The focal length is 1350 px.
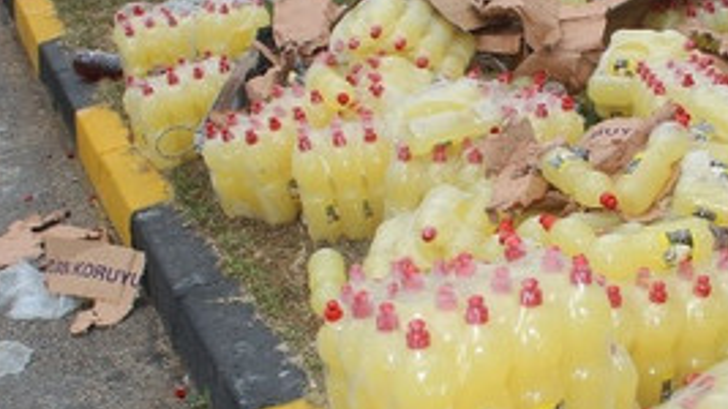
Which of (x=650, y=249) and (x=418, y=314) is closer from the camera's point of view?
(x=418, y=314)

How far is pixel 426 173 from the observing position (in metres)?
4.59

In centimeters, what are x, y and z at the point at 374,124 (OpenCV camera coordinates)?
(4, -28, 483)

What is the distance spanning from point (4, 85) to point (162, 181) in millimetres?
2791

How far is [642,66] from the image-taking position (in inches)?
193

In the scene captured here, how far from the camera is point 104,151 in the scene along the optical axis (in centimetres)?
609

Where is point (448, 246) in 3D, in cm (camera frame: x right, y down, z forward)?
(25, 12, 397)

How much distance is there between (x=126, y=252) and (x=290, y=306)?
1066 millimetres

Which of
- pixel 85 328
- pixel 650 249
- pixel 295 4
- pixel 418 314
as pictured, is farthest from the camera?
pixel 295 4

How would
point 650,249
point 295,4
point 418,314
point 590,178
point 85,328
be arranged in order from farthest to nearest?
point 295,4 > point 85,328 > point 590,178 > point 650,249 > point 418,314

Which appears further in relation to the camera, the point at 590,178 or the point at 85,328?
the point at 85,328

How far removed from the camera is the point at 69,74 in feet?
23.9

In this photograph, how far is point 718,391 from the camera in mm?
2720

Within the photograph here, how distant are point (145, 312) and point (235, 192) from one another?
21.6 inches

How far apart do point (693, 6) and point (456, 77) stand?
1.12 metres

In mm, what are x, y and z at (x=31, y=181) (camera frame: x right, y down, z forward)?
(-1527, -103, 6534)

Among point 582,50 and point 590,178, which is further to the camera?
point 582,50

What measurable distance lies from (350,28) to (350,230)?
46.0 inches

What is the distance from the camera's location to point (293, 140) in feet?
16.1

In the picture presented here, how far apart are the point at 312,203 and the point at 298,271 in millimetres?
246

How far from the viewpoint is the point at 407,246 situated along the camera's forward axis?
13.2 ft

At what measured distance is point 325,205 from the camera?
479 centimetres

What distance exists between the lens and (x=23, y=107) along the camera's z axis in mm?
7667
